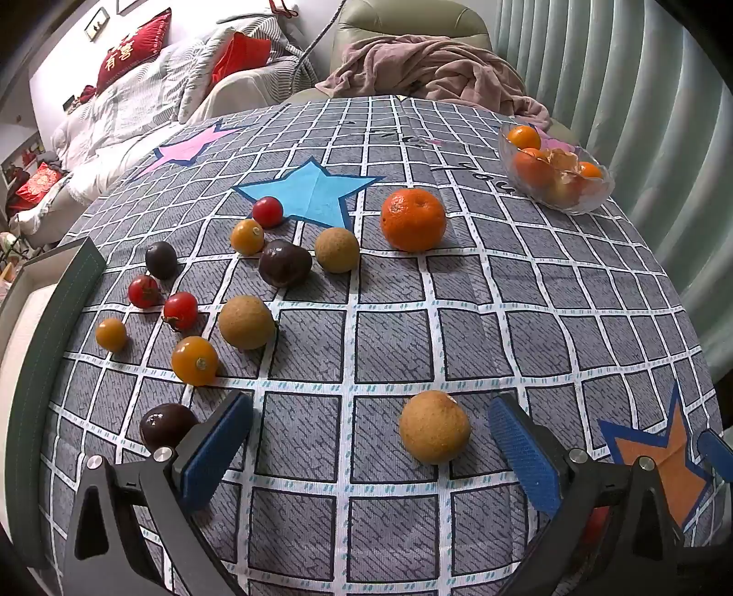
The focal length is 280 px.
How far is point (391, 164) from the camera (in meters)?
0.239

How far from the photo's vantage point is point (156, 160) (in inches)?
12.57

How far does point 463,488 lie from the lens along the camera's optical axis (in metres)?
0.091

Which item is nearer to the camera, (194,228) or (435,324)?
(435,324)

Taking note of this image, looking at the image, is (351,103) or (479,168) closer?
(479,168)

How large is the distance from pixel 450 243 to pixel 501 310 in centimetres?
5.6

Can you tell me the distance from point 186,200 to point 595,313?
0.354m

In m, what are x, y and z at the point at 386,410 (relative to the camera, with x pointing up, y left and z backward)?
(-0.040, -0.007, -0.112)

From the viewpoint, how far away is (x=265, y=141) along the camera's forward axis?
29.7 centimetres

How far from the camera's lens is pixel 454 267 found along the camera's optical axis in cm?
16.1

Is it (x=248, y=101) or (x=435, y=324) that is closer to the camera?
(x=435, y=324)

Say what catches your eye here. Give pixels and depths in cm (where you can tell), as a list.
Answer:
- mandarin [413,219]: 14.7 cm
- orange tomato [195,361]: 10.6 cm
- dark plum [166,425]: 8.5 cm
- green-edged box [51,321]
- blanket [435,69]
- tan round fruit [434,427]: 8.7 cm

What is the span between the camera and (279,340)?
0.131 m

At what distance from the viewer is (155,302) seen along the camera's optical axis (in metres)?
0.143

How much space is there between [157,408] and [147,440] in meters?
0.015

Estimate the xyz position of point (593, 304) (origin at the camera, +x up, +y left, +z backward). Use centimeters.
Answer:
(0.6, -15.0, -14.6)

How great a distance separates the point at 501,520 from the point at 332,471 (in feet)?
0.236

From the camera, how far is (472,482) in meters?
0.093
